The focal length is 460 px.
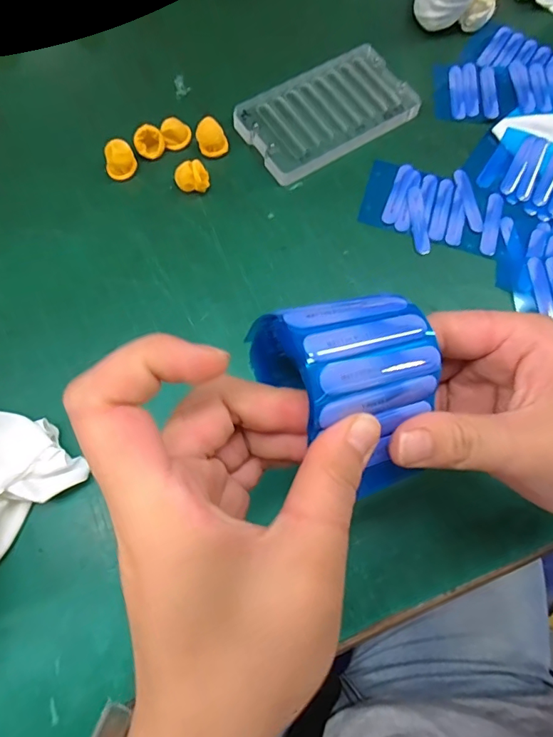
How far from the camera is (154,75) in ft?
1.130

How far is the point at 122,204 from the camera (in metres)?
0.309

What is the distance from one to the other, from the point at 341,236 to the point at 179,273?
0.110 metres

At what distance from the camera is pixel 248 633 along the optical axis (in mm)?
122

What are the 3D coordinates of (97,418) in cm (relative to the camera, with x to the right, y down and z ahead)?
(-4.6, 1.3, 11.8)

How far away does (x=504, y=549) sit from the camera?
0.824 feet

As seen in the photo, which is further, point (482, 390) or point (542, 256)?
point (542, 256)

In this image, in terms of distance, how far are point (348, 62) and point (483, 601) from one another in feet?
1.564

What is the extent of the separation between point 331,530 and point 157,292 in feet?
0.668

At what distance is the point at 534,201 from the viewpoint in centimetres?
32.2

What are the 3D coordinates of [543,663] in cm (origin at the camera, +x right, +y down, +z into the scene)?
(24.4, 27.0, 42.2)

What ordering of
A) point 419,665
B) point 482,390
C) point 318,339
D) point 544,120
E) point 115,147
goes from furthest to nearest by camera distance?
1. point 419,665
2. point 544,120
3. point 115,147
4. point 482,390
5. point 318,339

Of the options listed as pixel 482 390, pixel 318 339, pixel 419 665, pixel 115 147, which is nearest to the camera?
pixel 318 339

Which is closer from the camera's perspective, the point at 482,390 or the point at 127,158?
the point at 482,390

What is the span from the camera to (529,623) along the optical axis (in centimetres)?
43.1

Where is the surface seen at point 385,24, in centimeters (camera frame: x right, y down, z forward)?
(9.0, -28.4, 38.0)

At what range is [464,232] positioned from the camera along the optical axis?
314 millimetres

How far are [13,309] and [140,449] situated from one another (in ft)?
0.702

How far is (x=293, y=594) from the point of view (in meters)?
0.125

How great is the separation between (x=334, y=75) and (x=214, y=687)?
37.5 centimetres

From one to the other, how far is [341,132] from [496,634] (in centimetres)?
44.2

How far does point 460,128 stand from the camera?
0.343 meters

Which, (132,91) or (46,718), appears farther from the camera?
(132,91)
